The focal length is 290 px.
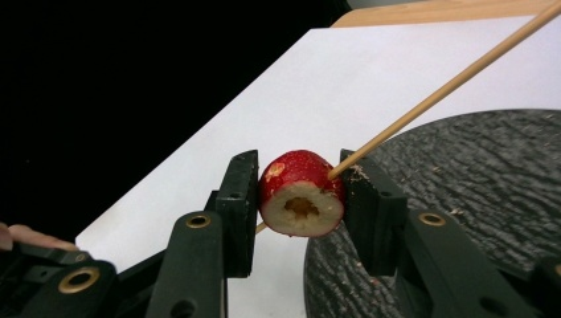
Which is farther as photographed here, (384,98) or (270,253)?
(384,98)

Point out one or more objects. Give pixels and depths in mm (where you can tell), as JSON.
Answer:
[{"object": "black round plate", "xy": [476, 164], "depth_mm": 187}, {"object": "skewer", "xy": [449, 82]}]

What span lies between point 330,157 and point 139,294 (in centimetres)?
23.4

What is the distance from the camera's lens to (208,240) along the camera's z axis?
61 mm

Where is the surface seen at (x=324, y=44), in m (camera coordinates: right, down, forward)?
(0.073, -0.185, 0.464)

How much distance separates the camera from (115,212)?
1.352ft

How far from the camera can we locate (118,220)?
39.2 cm

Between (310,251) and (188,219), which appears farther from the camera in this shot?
(310,251)

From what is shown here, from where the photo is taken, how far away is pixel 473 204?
0.175 meters

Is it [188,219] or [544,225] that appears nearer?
[188,219]

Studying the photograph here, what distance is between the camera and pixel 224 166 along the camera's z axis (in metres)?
0.358

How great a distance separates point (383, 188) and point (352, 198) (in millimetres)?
14

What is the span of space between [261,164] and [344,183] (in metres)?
0.233

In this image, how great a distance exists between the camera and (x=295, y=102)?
1.252ft

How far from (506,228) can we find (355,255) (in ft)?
0.279

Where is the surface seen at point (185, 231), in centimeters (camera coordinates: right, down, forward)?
(-2.1, 1.6, 6.3)

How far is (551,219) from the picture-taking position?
151 millimetres

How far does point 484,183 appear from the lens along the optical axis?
0.179 metres
